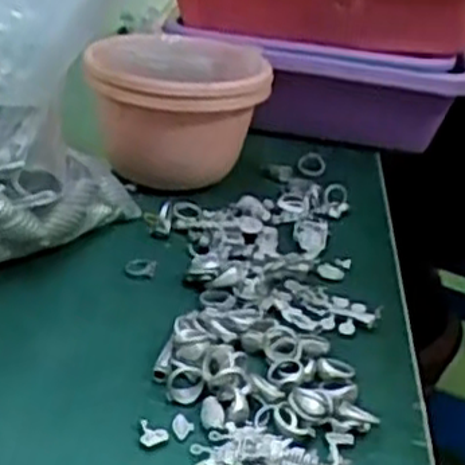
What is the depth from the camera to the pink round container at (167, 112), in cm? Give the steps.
Edges: (84, 73), (273, 73)
Actual size parallel to the image plane ≈ 15.2 cm
Apparent size = 273 - 84 = 189 px
Focal length ≈ 850 px
Distance = focal length * actual size / apparent size = 850 * 15.2 / 189 = 68.4 cm
